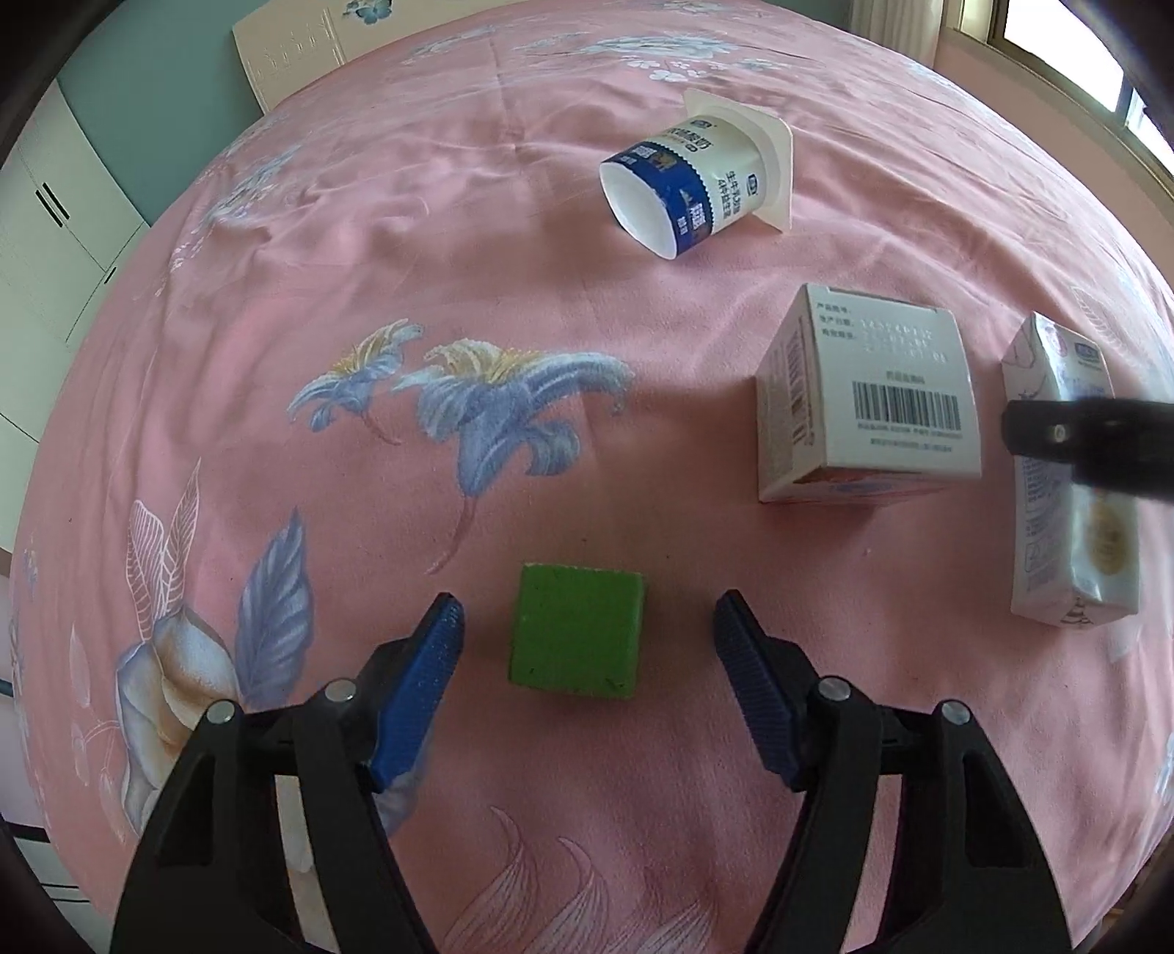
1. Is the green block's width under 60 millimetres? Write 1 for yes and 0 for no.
1
